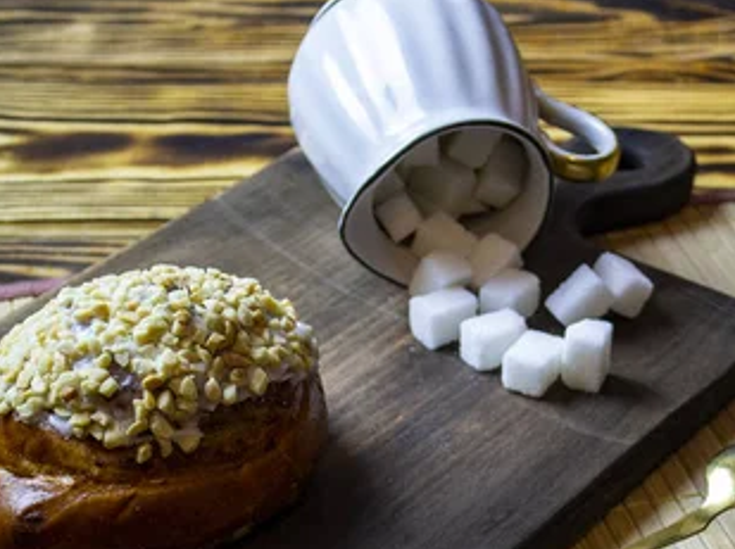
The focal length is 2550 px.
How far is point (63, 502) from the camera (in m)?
0.681
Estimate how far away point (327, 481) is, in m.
0.727
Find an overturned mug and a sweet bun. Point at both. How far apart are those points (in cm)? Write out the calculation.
Overturned mug: pixel (424, 96), depth ~ 77.9 cm
Sweet bun: pixel (141, 424), depth ~ 68.4 cm
Gap across the image ~ 12.4 cm
Depth gap = 77.9 - 68.4 = 9.5 cm
Total distance = sqrt(gap across the image**2 + depth gap**2) = sqrt(12.4**2 + 9.5**2) = 15.6 cm
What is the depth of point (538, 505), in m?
0.717
